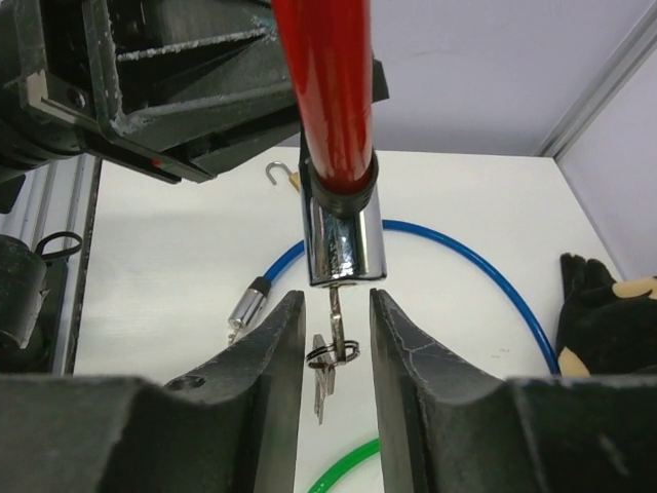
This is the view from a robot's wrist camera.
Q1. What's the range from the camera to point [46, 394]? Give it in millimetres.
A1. 35mm.

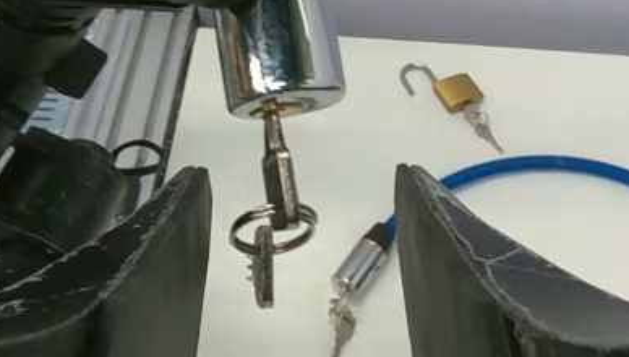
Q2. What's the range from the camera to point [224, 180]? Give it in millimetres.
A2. 589mm.

